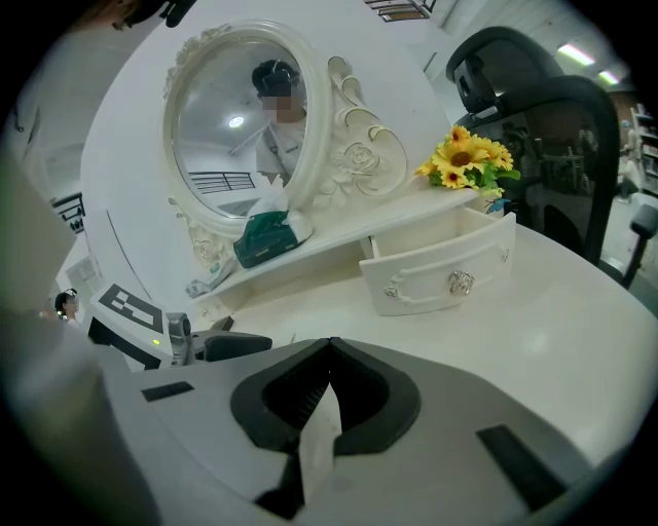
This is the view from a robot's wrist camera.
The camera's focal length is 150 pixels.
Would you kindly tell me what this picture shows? A wide-angle view past a gripper shows a white dressing table with an ornate oval mirror, an open drawer, a green tissue pack and yellow flowers, with a black office chair to the right.
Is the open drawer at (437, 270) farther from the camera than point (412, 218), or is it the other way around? point (412, 218)
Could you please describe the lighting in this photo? The scene is brightly lit, with dark vignetting around the corners.
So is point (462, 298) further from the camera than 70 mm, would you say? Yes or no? yes
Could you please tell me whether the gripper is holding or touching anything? A narrow pale strip is visible between the black jaws, but it isn't clear whether it is being held.
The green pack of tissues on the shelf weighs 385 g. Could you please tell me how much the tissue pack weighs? 385 g
